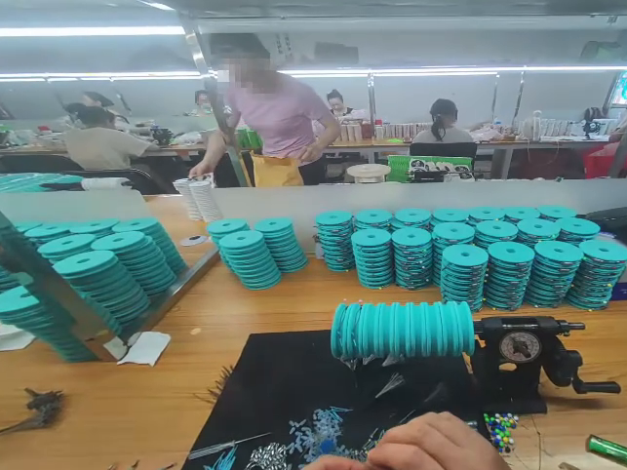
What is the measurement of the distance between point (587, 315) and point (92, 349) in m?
0.856

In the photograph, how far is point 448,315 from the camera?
18.51 inches

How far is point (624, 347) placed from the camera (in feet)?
1.375

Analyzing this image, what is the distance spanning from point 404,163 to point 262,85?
64.6cm

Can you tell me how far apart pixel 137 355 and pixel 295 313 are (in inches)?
9.97

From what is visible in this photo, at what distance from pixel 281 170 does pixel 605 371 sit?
980 mm

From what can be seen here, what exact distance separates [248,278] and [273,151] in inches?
37.30

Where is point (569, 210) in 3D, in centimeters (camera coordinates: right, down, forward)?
(56.9, -6.7, 56.7)

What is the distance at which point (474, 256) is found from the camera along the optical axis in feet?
1.610

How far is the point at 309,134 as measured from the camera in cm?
132.2

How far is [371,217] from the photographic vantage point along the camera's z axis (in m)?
0.673

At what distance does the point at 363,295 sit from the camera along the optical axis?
66.3cm

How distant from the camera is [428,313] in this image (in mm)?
478

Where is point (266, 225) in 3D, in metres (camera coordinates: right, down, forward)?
(-0.099, -0.029, 0.742)

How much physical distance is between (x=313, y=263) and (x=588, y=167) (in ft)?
3.798

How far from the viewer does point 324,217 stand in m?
0.708

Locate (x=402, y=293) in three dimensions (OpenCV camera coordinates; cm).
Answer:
(18.7, 16.5, 64.0)

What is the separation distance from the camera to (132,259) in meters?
0.720
